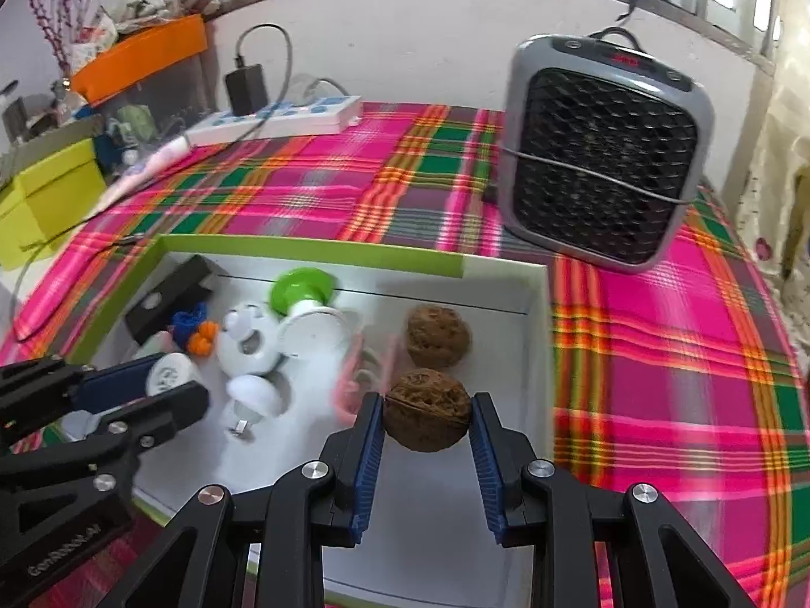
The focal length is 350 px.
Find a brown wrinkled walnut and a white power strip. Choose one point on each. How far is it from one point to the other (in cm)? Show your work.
Brown wrinkled walnut: at (426, 407), depth ≈ 10.9 cm
White power strip: at (329, 115), depth ≈ 32.7 cm
Offset in the image plane ≈ 26.8 cm
Depth offset = 32.7 − 10.9 = 21.8 cm
Straight-line distance = √(offset in the image plane² + depth offset²) = √(26.8² + 21.8²) = 34.5 cm
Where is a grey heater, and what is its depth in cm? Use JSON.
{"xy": [606, 132], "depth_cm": 13.8}
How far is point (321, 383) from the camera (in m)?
0.16
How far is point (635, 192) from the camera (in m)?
0.15
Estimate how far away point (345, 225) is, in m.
0.23
